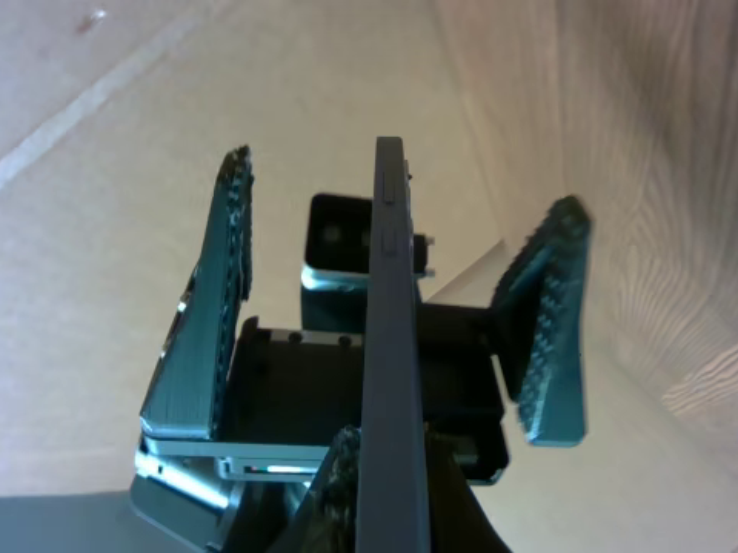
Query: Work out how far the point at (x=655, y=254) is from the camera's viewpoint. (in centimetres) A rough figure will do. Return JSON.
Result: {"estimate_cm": 42}
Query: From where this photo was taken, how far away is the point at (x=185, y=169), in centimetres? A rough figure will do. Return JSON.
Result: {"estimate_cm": 45}
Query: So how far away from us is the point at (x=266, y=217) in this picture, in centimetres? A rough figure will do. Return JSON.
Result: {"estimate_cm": 54}
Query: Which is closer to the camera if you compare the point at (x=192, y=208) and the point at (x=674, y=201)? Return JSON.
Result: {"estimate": "point at (x=674, y=201)"}
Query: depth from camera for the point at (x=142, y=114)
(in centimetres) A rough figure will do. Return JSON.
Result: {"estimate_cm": 39}
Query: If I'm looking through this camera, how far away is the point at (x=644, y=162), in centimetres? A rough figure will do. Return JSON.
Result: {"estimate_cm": 33}
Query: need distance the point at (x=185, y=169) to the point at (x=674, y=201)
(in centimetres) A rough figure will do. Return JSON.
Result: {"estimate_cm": 39}
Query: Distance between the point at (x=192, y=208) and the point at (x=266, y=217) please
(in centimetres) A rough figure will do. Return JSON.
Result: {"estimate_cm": 8}
